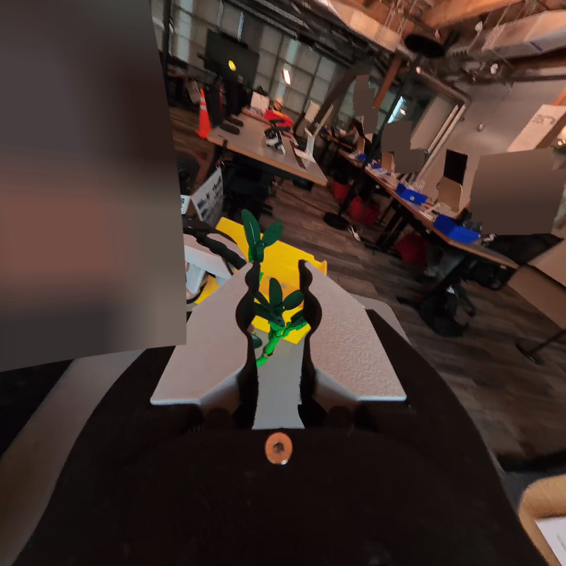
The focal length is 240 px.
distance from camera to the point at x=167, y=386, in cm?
The point at x=167, y=386 sits about 6.7 centimeters away.
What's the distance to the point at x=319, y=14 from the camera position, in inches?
Depth: 186.9 inches.
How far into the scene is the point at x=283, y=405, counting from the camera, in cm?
Looks like 38.3 centimeters.
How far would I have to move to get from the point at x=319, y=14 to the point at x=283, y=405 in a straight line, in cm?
~710.2 centimeters
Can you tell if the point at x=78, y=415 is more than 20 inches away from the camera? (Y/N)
N
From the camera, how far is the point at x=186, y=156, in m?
Close to 0.287 meters.
